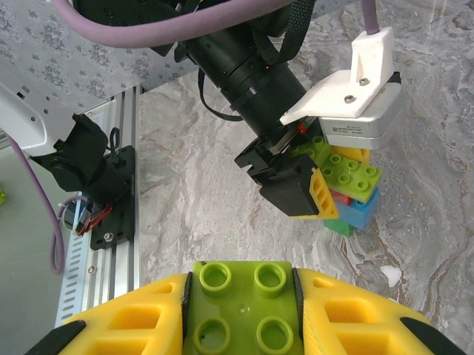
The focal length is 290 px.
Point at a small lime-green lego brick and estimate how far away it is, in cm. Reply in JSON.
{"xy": [354, 179], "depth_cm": 24.7}
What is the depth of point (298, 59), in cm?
54.7
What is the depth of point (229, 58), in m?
0.216
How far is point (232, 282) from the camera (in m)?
0.085
